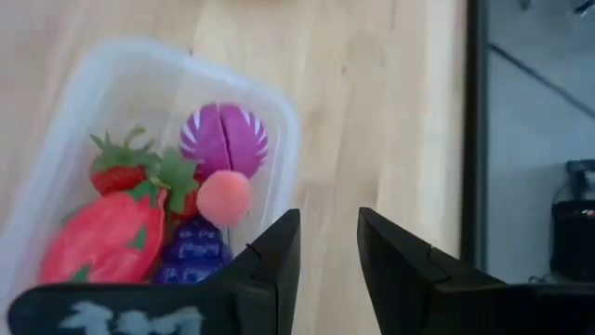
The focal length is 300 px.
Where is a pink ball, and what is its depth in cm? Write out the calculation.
Pixel: (226, 197)
Edges: (208, 220), (242, 175)
Apparent size = sqrt((242 - 208)^2 + (220 - 175)^2) = 56 px
Actual size: about 3.3 cm
Distance from the camera = focal length * actual size / apparent size = 300 * 3.3 / 56 = 17.7 cm
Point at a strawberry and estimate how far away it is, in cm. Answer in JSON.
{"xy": [117, 163], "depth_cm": 15.9}
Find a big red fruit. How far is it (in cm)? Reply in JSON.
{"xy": [102, 236], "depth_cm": 13.6}
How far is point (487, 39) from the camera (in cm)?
37.7
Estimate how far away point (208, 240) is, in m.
0.170
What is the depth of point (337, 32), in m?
0.293
